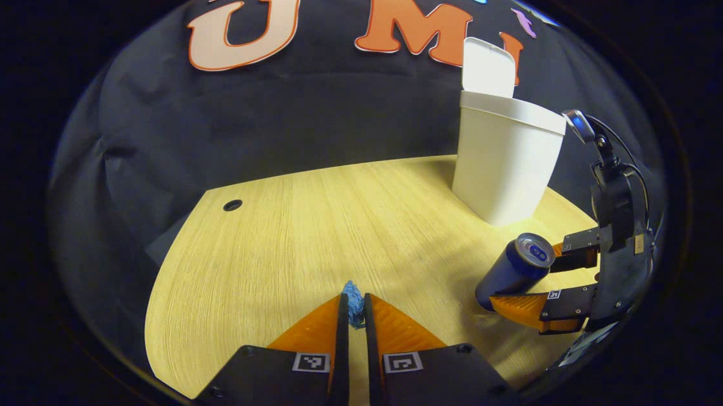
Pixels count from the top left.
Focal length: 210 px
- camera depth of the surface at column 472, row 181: 394 mm
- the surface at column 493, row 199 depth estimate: 342 mm
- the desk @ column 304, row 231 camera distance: 361 mm
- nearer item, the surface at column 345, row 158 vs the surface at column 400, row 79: the surface at column 400, row 79
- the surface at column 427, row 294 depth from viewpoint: 247 mm
